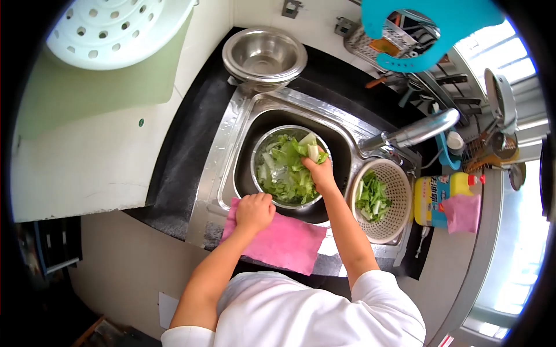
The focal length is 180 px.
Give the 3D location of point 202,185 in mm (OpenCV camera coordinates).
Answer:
(-214, 26, 443)

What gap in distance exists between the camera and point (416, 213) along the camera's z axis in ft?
1.869

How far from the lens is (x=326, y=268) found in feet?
1.603

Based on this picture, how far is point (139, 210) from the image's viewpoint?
38.6cm

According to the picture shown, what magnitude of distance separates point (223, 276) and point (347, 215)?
0.304 meters

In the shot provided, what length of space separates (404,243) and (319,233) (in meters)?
0.414

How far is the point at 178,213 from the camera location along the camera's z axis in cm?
42.1

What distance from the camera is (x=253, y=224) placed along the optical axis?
0.408 metres

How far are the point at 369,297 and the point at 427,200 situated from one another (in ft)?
1.683

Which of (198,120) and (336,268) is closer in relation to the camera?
(198,120)

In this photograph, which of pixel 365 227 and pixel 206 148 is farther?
pixel 365 227

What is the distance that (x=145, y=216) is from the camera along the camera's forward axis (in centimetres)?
39.5

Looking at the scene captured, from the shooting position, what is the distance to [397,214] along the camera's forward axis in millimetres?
613

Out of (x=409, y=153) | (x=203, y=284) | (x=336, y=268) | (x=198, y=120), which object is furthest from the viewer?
(x=409, y=153)

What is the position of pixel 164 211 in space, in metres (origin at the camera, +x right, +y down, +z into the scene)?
(-0.330, 0.099, 0.411)

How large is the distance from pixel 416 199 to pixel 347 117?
444 millimetres

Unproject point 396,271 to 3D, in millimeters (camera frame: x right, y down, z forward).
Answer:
(479, 403, 559)

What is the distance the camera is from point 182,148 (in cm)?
43.8

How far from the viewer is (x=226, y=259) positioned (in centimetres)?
31.7

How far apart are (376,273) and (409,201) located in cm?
46.1

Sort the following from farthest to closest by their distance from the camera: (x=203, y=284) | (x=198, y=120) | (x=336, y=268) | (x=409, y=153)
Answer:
(x=409, y=153)
(x=336, y=268)
(x=198, y=120)
(x=203, y=284)

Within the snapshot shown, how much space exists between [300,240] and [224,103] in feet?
1.540
